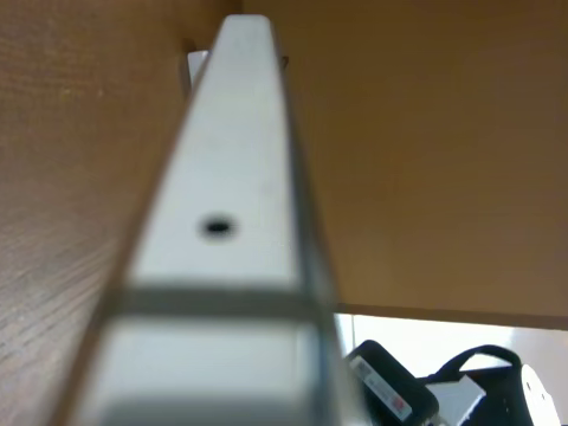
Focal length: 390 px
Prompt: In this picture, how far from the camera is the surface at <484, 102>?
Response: 0.799 m.

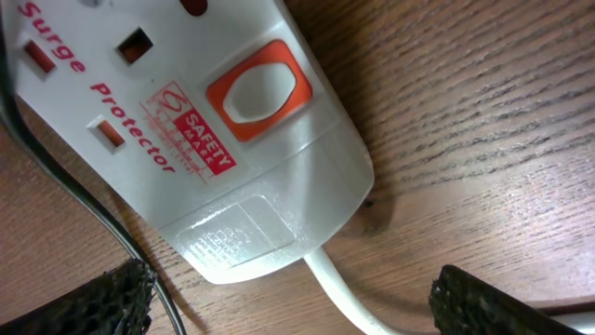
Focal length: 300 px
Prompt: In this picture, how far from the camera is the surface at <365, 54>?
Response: 0.090 m.

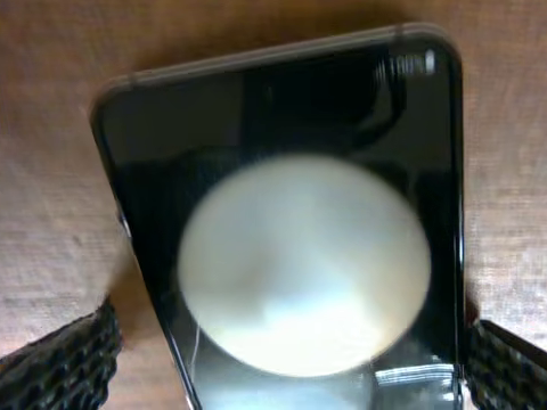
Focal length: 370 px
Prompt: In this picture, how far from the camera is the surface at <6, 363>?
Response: 0.069 m.

